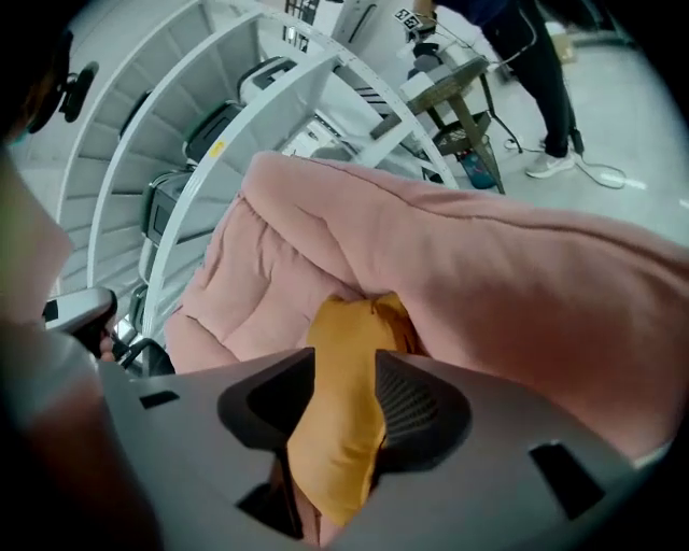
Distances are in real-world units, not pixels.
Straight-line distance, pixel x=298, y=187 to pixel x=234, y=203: 0.241 metres.
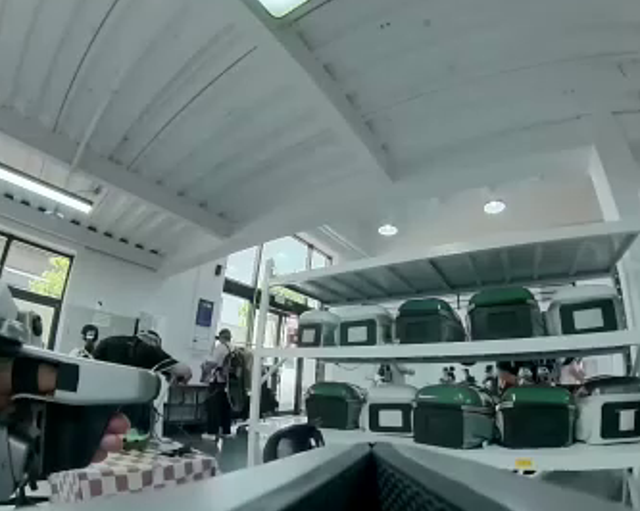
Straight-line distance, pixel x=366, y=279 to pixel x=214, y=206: 2.077 metres.
